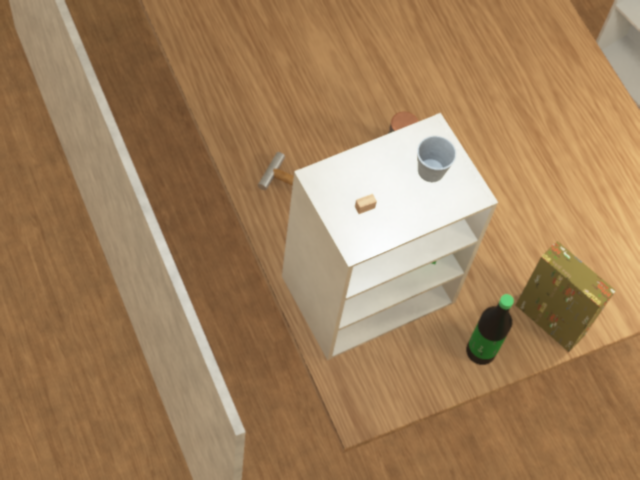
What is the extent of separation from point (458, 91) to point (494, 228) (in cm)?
43.4

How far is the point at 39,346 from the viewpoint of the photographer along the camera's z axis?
3.704m

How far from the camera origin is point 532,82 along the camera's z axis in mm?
3431

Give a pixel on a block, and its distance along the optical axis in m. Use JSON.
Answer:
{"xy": [365, 203], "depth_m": 2.572}

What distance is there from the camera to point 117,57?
421.5 cm

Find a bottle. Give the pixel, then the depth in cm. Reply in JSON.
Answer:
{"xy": [490, 332], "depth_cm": 285.5}

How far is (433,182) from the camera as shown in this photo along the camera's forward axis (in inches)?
104.14

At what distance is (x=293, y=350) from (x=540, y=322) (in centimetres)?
95.4

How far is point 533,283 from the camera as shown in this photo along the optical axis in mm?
2966

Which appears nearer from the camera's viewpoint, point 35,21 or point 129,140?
point 35,21

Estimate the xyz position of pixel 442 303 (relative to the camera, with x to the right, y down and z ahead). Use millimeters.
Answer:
(308, 160, 3077)

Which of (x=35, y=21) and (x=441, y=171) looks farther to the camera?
(x=35, y=21)

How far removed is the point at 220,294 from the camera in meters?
3.832

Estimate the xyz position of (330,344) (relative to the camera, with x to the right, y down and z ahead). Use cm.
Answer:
(2.5, 24.9, 291.0)

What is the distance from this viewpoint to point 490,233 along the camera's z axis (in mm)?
3196

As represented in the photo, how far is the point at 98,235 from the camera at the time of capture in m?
3.845

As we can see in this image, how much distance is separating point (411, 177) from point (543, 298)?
1.811 ft

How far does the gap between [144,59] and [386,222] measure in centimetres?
188.5

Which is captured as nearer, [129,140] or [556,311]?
[556,311]
